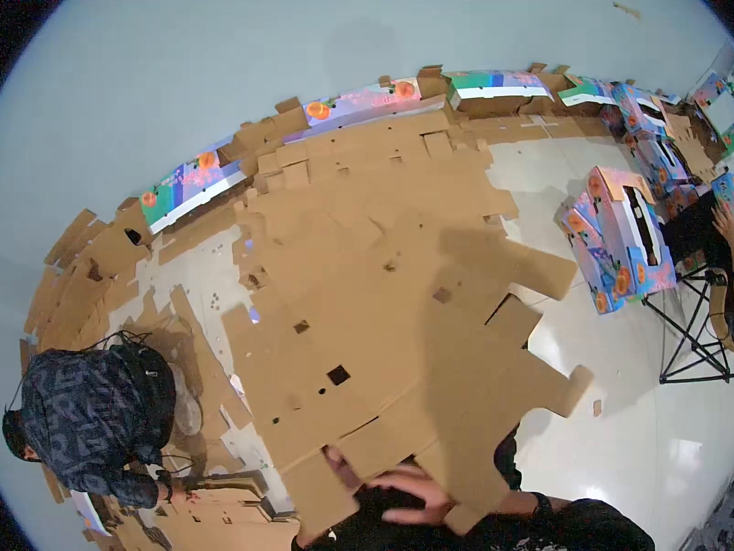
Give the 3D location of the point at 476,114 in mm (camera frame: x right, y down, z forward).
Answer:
(434, -665, 951)

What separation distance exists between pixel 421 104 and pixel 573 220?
25.85 inches

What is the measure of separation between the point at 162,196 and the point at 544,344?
1.44 m

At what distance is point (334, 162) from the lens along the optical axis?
898 mm

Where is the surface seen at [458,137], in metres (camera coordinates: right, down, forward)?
(0.330, -0.512, 0.913)

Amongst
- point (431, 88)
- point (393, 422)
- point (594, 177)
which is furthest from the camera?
point (431, 88)

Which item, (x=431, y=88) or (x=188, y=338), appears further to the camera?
(x=188, y=338)

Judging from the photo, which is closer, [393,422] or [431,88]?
[393,422]

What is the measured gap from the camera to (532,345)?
75.6 centimetres

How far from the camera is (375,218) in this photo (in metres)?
0.79

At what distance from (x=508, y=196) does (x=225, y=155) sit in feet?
3.31

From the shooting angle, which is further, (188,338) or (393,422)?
(188,338)

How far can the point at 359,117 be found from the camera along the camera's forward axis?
2.854ft

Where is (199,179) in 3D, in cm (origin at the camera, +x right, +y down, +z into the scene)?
(-60.5, -35.0, 84.6)

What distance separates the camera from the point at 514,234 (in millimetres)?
837

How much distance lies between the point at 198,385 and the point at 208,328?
0.714 feet

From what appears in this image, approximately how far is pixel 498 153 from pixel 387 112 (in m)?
0.44

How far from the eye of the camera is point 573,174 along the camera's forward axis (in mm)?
963

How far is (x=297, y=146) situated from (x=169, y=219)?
0.57 metres

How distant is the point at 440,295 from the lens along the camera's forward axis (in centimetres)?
54.8

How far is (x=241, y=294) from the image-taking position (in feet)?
2.89

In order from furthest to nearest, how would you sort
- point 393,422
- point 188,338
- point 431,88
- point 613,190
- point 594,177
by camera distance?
1. point 188,338
2. point 431,88
3. point 594,177
4. point 613,190
5. point 393,422

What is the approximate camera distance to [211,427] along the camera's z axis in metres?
0.77
